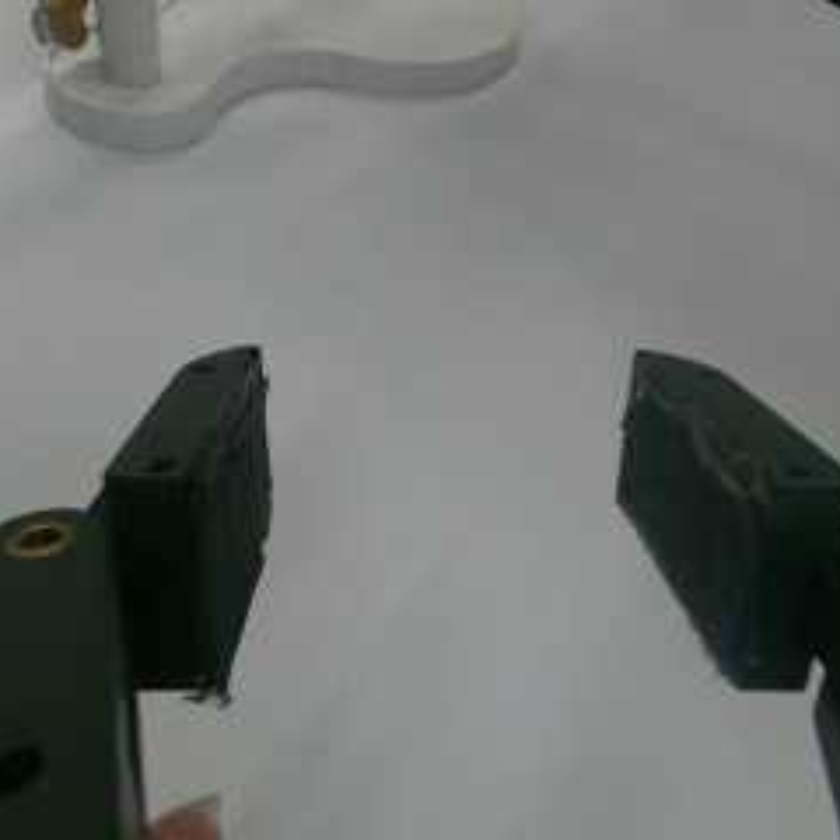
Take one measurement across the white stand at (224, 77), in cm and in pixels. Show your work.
Actual size ≈ 18.5 cm
Edge pixels: (47, 77), (491, 77)
Size in the image = 491 - 47 = 444 px
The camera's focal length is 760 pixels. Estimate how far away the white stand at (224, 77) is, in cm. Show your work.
Depth = focal length · actual size / size in the image = 760 · 18.5 / 444 = 31.7 cm
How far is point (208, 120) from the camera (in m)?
0.281
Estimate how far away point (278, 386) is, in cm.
22.3
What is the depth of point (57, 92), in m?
0.260
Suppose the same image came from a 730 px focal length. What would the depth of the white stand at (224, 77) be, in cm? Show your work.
Depth = focal length · actual size / size in the image = 730 · 18.5 / 444 = 30.4 cm
